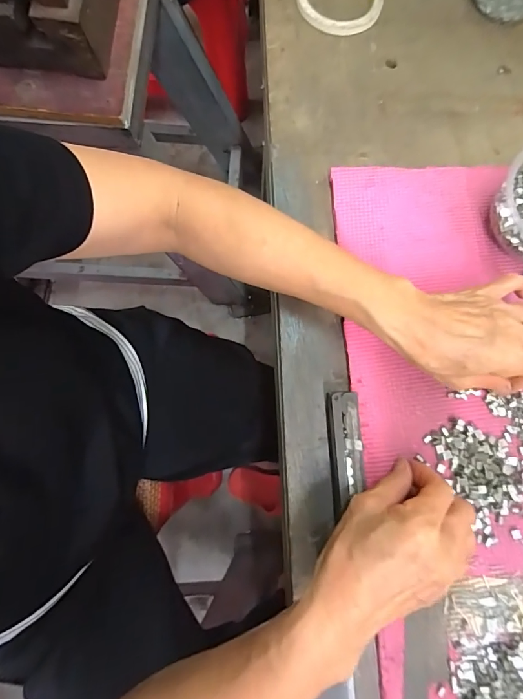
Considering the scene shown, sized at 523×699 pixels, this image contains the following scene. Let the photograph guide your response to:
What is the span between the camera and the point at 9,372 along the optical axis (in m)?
0.257

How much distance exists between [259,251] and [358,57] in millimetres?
283

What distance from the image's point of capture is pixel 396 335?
11.47 inches

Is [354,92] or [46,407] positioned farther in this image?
[354,92]

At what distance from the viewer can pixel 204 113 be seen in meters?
0.811

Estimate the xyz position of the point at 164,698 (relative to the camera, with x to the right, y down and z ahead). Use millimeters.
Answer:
(-61, 217, 293)

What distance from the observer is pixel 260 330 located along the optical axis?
104.7cm

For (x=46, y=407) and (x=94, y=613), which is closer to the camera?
(x=46, y=407)

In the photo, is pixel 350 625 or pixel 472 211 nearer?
pixel 350 625

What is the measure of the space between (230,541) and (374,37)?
3.432 feet

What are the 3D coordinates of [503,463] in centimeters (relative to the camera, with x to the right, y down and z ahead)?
(20.3, 9.1, 34.1)

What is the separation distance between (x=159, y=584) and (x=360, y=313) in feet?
1.414

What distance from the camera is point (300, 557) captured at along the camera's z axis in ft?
1.144

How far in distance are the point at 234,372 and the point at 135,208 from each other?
0.326 m

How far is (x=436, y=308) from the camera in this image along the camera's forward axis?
0.969ft

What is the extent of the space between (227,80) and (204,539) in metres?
1.211

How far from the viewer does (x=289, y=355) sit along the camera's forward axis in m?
0.363

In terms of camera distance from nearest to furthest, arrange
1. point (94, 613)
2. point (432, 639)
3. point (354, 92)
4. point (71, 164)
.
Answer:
point (71, 164), point (432, 639), point (354, 92), point (94, 613)

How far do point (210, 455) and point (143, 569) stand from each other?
149 millimetres

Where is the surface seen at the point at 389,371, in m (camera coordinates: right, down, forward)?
(0.115, 0.016, 0.351)

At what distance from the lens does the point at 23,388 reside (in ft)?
0.892

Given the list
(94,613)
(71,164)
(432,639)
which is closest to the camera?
(71,164)

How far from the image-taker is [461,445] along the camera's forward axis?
34.4 centimetres
